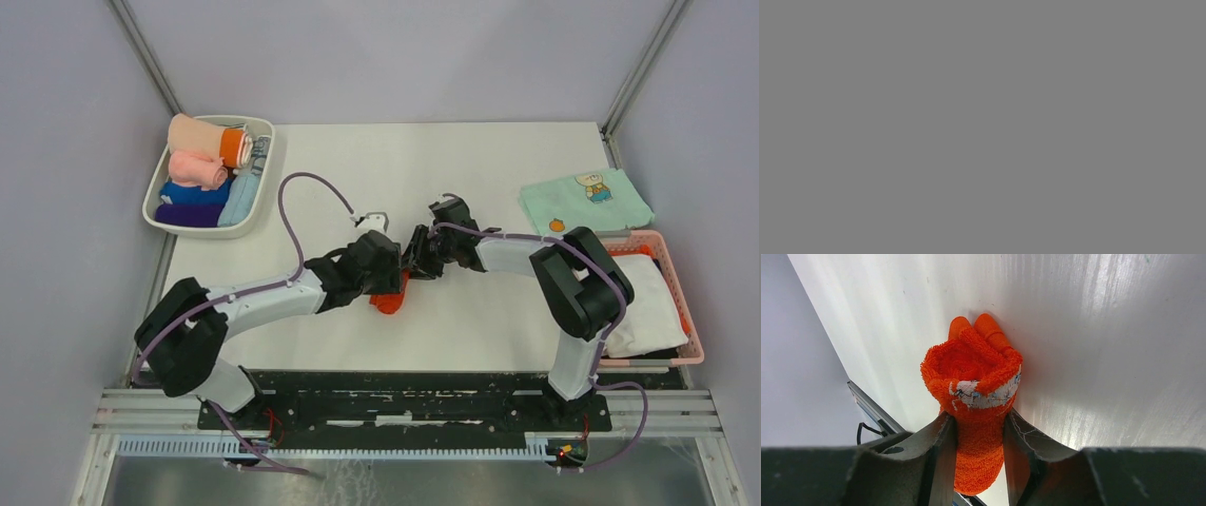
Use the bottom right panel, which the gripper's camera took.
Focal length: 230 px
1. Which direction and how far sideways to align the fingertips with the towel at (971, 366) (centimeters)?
0.5 left
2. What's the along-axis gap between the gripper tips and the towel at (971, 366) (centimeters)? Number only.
0.9
